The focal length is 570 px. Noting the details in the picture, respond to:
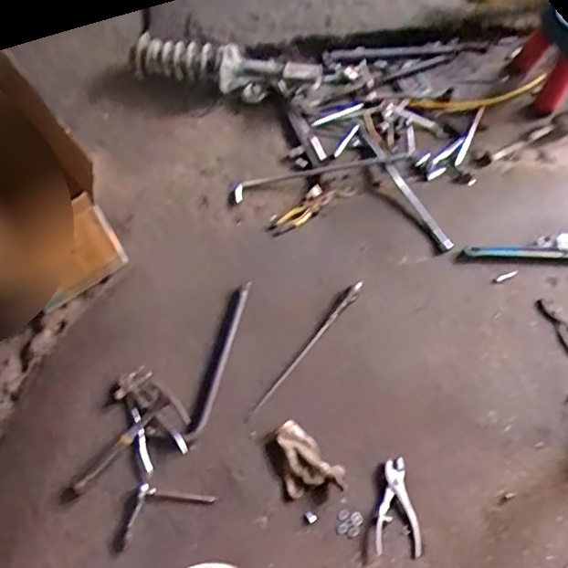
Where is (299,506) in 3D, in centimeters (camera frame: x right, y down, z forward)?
(3.4, 49.9, 128.5)

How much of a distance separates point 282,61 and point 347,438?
3.499ft

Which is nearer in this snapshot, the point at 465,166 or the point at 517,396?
the point at 517,396

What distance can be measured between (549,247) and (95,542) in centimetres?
130.5

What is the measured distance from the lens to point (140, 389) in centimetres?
138.6

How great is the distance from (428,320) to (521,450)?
14.56 inches

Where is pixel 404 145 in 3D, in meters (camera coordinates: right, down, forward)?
(0.350, -0.400, 1.656)

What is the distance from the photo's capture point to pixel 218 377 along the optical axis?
1382 millimetres

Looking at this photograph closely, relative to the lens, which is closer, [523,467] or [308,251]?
[523,467]

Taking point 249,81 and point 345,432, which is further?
point 249,81

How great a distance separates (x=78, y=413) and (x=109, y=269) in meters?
0.39

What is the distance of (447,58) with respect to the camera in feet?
5.71

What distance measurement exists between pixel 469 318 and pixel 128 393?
86.5 cm

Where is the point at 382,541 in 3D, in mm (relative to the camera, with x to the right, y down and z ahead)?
(215, 562, 1253)

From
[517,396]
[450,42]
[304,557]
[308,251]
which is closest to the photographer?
[304,557]

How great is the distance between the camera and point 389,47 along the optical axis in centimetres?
174.1

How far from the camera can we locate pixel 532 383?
4.546ft

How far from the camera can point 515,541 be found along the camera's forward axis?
49.59 inches

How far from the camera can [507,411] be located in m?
1.36

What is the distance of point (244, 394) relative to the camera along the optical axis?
1.37m

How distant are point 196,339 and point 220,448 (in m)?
0.34

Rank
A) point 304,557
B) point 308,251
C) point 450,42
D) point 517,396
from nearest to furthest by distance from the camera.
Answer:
point 304,557 → point 517,396 → point 308,251 → point 450,42

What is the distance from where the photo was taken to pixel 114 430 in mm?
1340
